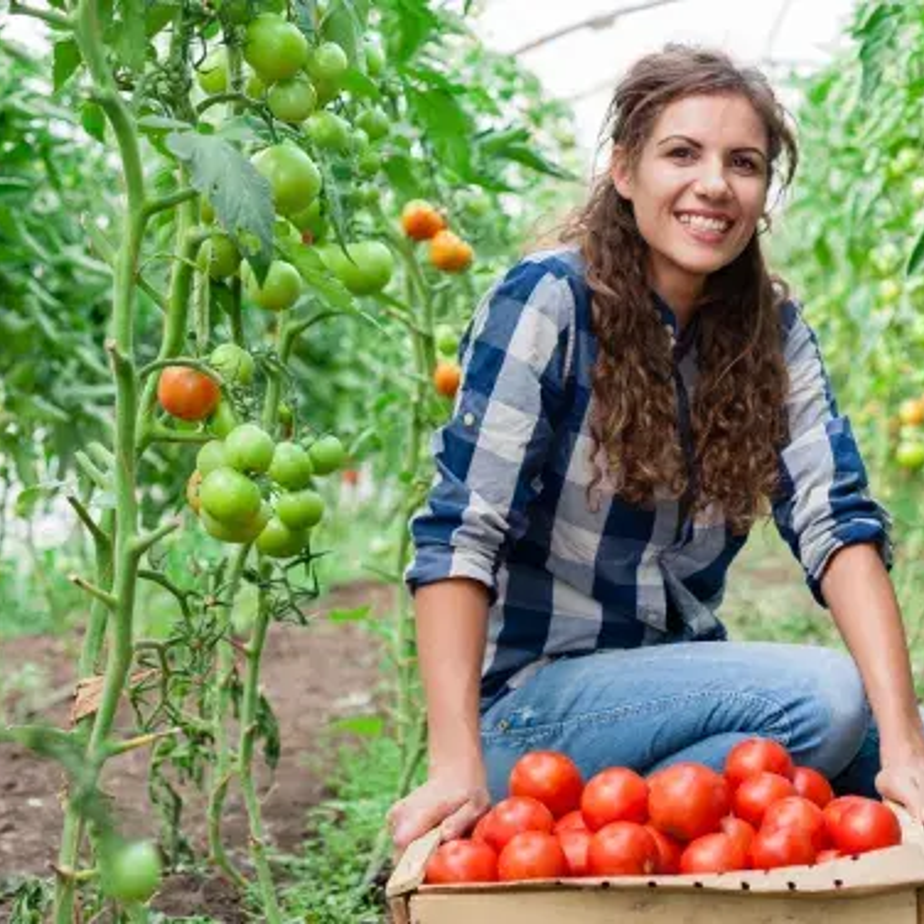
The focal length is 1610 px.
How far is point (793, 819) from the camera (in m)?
1.61
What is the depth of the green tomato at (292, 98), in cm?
157.8
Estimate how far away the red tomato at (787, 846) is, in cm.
156.2
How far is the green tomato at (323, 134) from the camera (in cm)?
181.8
